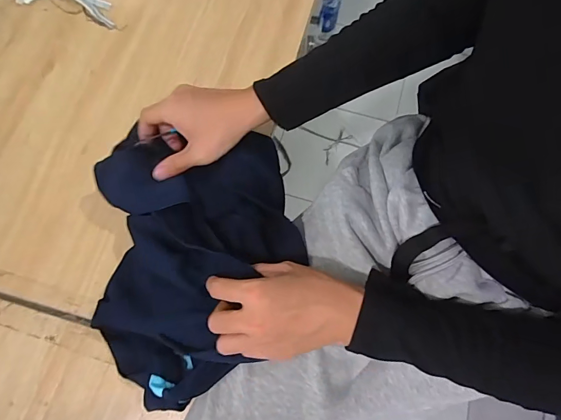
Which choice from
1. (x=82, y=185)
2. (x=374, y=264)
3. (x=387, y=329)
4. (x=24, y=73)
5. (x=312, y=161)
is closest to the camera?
(x=387, y=329)

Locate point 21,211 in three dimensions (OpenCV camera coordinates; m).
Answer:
(-0.353, 0.002, 0.512)

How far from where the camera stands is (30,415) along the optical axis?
16.84 inches

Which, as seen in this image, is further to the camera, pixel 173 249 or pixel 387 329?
pixel 173 249

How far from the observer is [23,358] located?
1.470 feet

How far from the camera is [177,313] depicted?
1.389ft

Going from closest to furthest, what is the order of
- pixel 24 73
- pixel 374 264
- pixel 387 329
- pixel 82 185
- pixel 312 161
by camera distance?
pixel 387 329, pixel 374 264, pixel 82 185, pixel 24 73, pixel 312 161

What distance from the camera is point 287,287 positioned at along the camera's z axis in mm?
361

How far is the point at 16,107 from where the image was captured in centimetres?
56.6

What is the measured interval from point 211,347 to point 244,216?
155 millimetres

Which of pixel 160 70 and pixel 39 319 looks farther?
pixel 160 70

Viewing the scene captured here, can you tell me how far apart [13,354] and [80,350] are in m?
0.08

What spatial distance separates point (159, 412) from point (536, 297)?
1.406 ft

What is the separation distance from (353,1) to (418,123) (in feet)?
4.91

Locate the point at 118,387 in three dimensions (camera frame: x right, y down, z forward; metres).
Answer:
(-0.192, 0.210, 0.443)

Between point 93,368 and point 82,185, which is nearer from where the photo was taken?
point 93,368

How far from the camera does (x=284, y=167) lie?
142.4 cm

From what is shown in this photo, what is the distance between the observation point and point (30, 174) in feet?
1.74

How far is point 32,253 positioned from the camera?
49.1 centimetres

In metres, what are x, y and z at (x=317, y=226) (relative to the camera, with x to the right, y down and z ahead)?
(0.046, 0.021, 0.484)

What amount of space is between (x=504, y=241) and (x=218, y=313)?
0.30 meters

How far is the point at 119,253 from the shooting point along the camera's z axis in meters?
0.48

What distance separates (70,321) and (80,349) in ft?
0.12
